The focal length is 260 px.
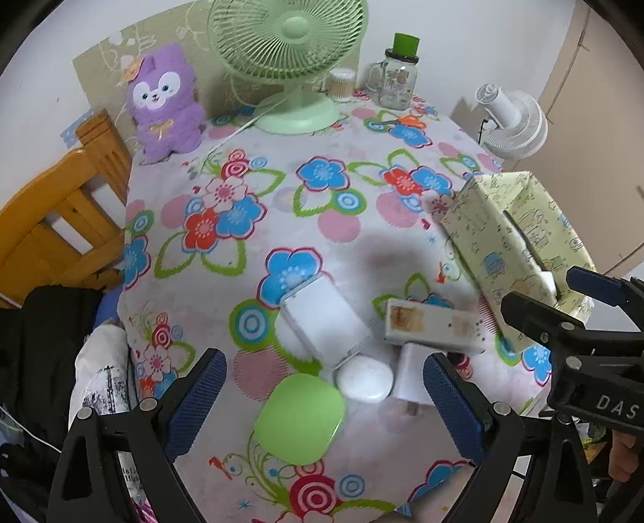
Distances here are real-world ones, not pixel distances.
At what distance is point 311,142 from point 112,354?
555 millimetres

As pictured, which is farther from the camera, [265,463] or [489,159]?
[489,159]

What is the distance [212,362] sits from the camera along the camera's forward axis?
3.82 inches

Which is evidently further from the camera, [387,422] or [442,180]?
[442,180]

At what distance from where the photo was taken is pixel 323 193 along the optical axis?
0.353 metres

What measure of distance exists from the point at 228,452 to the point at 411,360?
0.678 ft

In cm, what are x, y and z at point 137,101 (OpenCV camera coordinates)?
(-31.9, -28.6, 29.3)

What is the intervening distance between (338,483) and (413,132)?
1.899ft

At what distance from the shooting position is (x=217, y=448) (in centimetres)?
19.2

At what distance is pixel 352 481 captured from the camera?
0.182 metres

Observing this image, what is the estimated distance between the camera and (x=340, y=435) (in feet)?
0.681

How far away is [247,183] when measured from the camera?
1.186ft

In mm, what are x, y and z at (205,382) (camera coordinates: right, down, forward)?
(-48, 48, 88)

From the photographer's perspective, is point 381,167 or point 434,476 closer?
point 434,476

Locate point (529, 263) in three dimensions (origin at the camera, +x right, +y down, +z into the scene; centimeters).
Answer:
(20.9, -0.2, 19.7)

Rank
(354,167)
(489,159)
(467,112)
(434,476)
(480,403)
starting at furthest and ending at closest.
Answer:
(467,112) → (489,159) → (354,167) → (434,476) → (480,403)

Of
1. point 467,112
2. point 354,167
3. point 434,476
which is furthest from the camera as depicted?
point 467,112

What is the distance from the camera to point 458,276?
11.66 inches

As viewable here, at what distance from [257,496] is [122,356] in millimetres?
395

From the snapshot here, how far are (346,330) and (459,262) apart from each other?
0.187 metres

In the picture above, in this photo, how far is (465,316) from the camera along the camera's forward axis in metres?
0.249

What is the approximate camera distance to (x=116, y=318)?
1.493ft

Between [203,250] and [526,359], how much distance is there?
1.479 feet
